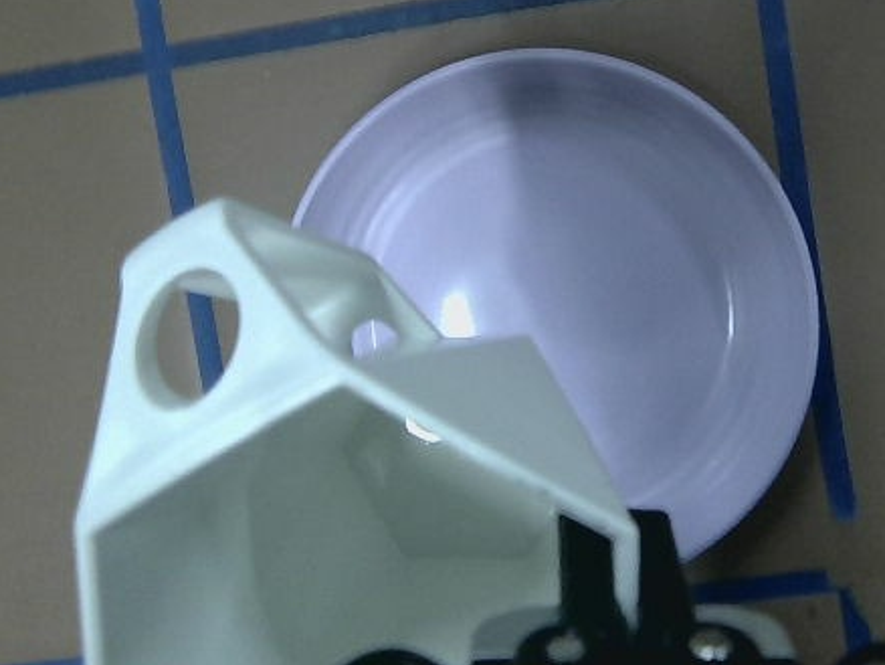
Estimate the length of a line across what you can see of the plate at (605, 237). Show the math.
Real size: about 18.8 cm
Opposite edges: (408, 82), (802, 420)
Apparent size = sqrt((802 - 408)^2 + (420 - 82)^2) = 519 px
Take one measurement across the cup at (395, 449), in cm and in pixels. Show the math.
Real size: about 7.8 cm
Opposite edges: (91, 449), (593, 449)
Apparent size = 593 - 91 = 502 px
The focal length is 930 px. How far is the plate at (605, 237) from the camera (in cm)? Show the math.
Distance = focal length * real size / apparent size = 930 * 18.8 / 519 = 33.7 cm
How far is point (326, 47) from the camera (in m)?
0.362
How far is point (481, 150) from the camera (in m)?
0.356
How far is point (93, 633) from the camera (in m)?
0.132
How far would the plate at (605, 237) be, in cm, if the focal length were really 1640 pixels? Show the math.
Distance = focal length * real size / apparent size = 1640 * 18.8 / 519 = 59.4 cm
